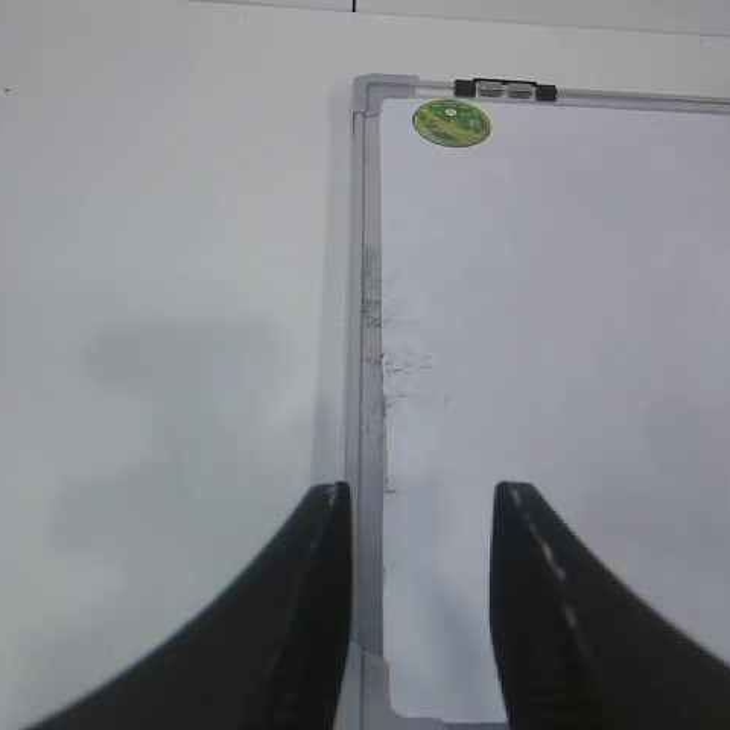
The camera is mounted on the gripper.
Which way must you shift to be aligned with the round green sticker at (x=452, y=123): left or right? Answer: right
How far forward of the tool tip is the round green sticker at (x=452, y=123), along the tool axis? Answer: 40.9 cm
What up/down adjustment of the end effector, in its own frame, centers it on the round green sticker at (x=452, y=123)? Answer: up 3.2 cm
